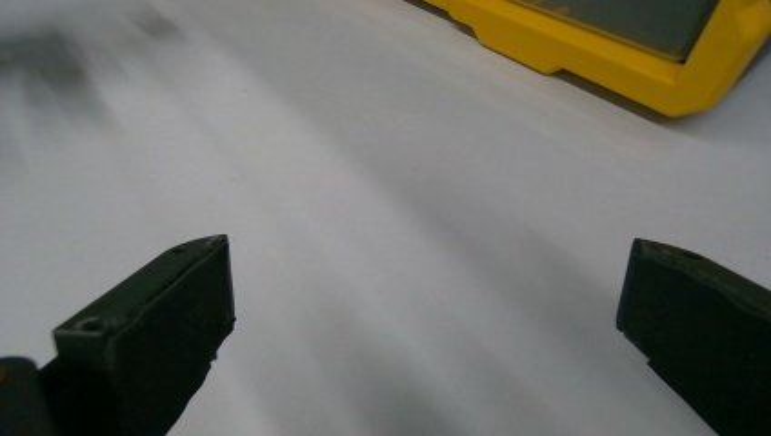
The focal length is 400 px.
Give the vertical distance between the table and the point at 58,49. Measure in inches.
0.0 inches
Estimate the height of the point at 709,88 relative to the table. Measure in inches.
1.0 inches
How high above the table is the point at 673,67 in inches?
1.0 inches
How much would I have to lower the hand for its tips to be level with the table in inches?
1.8 inches
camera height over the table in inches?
5.5 inches
